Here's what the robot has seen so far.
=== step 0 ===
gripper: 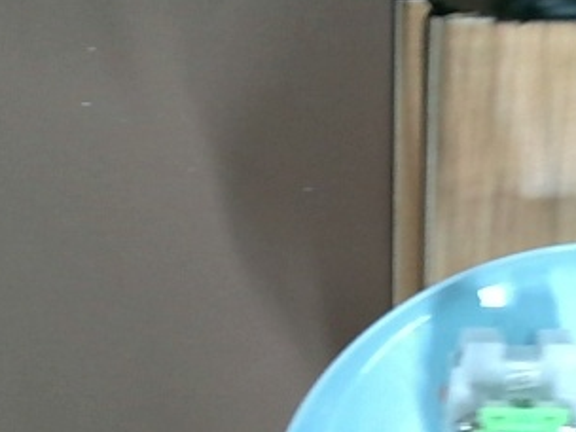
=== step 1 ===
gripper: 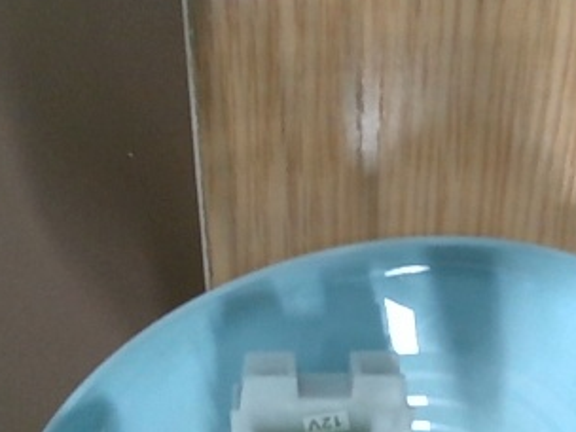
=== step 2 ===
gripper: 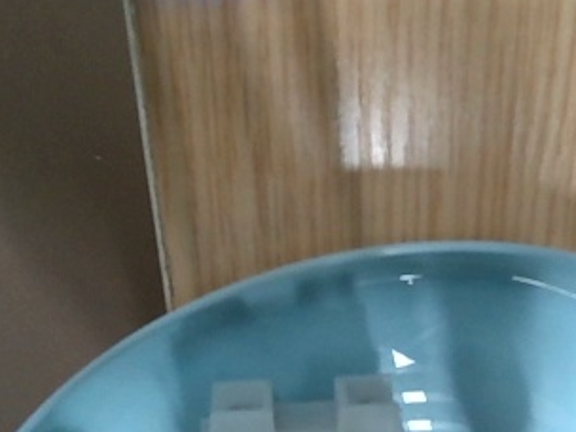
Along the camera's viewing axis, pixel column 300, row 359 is five inches out.
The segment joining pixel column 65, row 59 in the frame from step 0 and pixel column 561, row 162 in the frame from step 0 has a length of ten inches.
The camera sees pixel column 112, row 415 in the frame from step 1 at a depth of six inches.
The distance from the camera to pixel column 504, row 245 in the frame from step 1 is five inches.
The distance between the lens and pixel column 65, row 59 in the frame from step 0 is fourteen inches.
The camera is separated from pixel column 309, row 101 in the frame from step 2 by five inches.
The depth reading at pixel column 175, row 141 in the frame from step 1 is twelve inches.
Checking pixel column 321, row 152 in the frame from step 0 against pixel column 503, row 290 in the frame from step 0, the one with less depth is pixel column 503, row 290 in the frame from step 0.
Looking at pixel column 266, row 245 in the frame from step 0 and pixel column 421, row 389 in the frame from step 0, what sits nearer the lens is pixel column 421, row 389 in the frame from step 0.
